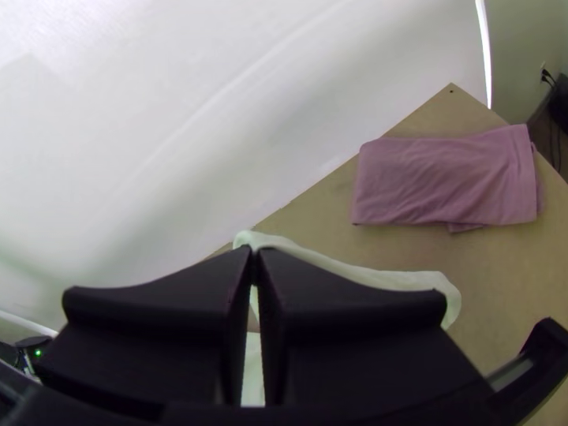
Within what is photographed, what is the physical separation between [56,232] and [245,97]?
514 mm

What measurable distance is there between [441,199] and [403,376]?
37.3cm

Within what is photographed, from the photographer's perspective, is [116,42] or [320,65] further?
[320,65]

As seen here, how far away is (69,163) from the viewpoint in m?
0.363

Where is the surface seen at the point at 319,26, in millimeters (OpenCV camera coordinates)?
(63, -285, 345)

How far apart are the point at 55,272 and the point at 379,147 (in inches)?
33.02

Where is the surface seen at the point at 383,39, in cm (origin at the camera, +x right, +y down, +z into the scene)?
(18.7, -30.1, 38.8)

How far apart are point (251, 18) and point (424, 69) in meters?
0.379

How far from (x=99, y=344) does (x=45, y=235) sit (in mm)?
662

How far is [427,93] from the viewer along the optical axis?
1.657ft

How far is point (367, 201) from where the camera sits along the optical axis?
39.9 centimetres

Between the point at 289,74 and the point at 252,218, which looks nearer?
the point at 289,74

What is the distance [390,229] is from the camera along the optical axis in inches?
15.35

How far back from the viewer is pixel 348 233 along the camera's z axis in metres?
0.425

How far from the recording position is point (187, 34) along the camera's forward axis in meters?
0.296

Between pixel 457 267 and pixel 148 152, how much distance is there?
51.0 cm

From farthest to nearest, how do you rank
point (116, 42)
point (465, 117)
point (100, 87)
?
point (465, 117) > point (100, 87) > point (116, 42)

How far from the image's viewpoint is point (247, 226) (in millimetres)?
591

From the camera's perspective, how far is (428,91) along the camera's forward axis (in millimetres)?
502

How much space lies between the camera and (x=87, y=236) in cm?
49.1

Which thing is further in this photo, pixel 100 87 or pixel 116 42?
pixel 100 87

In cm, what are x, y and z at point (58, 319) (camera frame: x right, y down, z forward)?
(-85.4, 46.1, 72.6)

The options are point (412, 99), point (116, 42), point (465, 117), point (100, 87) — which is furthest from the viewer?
point (412, 99)
